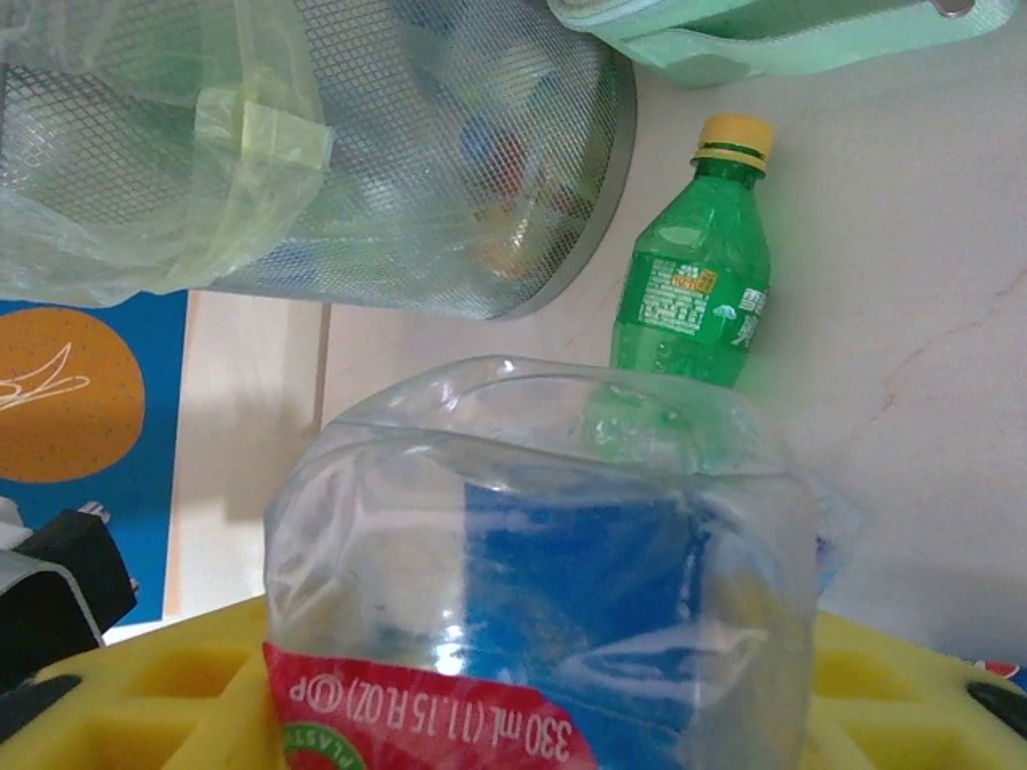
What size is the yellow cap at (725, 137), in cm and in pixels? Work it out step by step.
Actual size ≈ 2.9 cm
Edge pixels: (701, 132), (770, 146)
Size in pixels = √((770 − 701)² + (146 − 132)²) = 70 px
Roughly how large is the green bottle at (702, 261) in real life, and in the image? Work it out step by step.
Actual size ≈ 10.9 cm
Edge pixels: (675, 373), (739, 116)
Size in pixels = √((739 − 675)² + (373 − 116)²) = 265 px
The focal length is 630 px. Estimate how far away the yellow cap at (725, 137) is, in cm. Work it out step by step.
Depth = focal length × actual size ÷ size in pixels = 630 × 2.9 ÷ 70 = 26.1 cm
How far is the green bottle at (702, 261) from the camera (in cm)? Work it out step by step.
Depth = focal length × actual size ÷ size in pixels = 630 × 10.9 ÷ 265 = 25.9 cm
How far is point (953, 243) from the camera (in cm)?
23.1
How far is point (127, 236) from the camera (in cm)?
23.5
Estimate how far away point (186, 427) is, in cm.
64.6
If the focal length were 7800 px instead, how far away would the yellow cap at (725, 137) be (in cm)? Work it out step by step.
Depth = focal length × actual size ÷ size in pixels = 7800 × 2.9 ÷ 70 = 323.1 cm
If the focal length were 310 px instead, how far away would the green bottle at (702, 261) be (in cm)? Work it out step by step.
Depth = focal length × actual size ÷ size in pixels = 310 × 10.9 ÷ 265 = 12.8 cm
